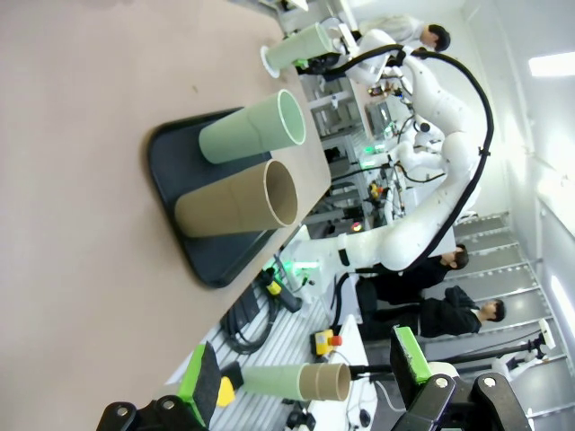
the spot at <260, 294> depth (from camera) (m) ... 0.855
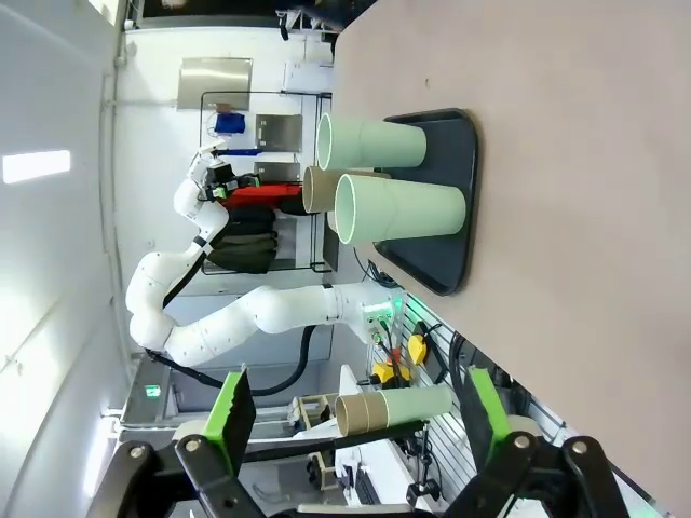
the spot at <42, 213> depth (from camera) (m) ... 2.726
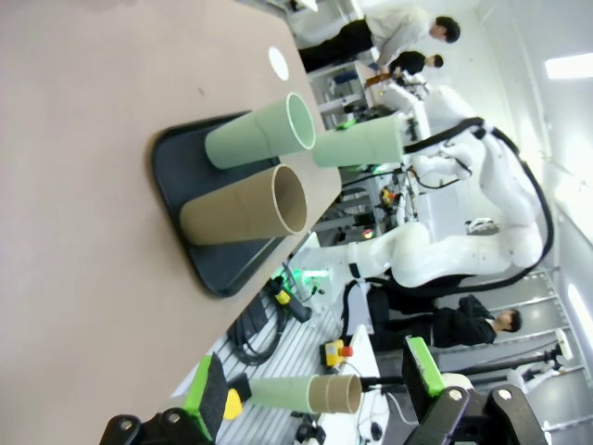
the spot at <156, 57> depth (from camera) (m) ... 0.398
